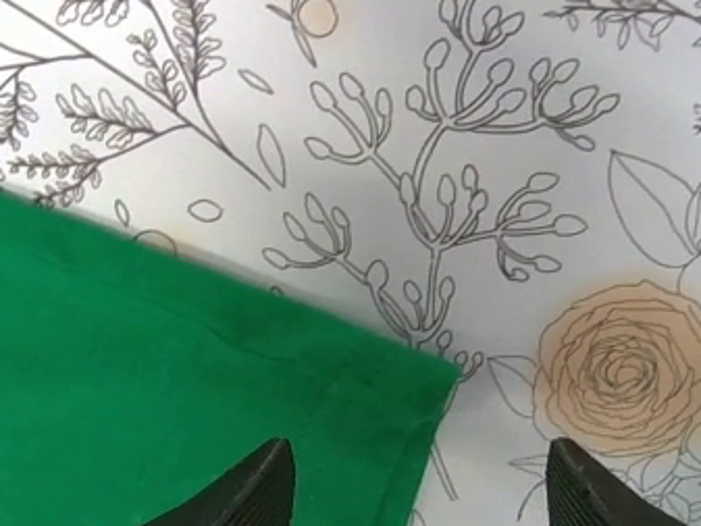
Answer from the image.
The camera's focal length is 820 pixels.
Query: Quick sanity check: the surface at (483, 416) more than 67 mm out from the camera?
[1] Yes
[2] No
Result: 1
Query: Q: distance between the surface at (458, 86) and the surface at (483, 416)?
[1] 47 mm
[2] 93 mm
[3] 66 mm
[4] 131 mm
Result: 3
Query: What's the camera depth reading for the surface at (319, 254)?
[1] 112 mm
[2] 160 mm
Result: 2
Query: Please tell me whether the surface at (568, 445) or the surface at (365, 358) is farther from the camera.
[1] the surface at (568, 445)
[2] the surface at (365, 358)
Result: 2
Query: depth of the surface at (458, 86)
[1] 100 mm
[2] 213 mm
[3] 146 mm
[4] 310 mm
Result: 3
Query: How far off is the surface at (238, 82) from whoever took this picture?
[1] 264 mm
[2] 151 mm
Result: 2
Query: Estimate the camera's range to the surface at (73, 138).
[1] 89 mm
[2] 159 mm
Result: 2
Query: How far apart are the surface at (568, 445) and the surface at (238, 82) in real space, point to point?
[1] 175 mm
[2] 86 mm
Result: 2
